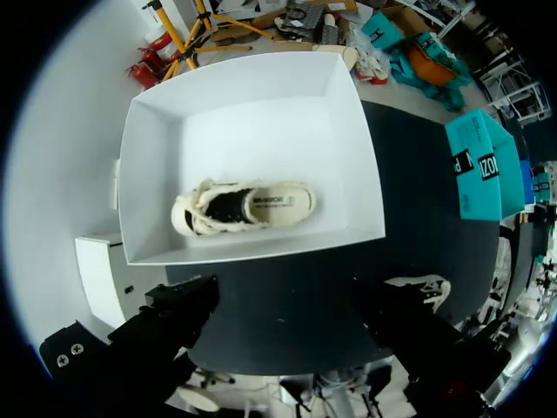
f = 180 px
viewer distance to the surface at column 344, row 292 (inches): 13.6
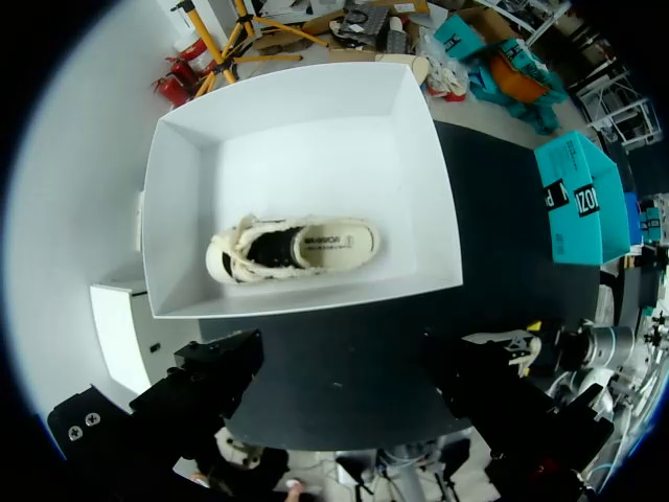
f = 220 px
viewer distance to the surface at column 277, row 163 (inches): 13.3
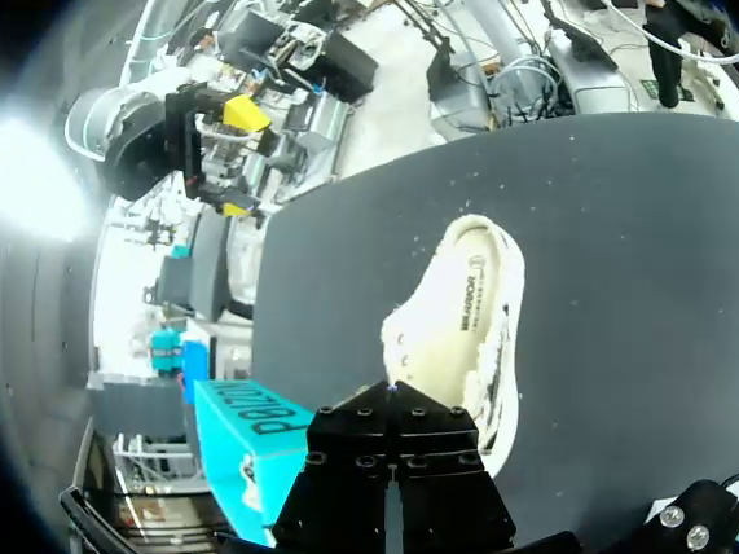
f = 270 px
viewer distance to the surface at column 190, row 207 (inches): 147.5
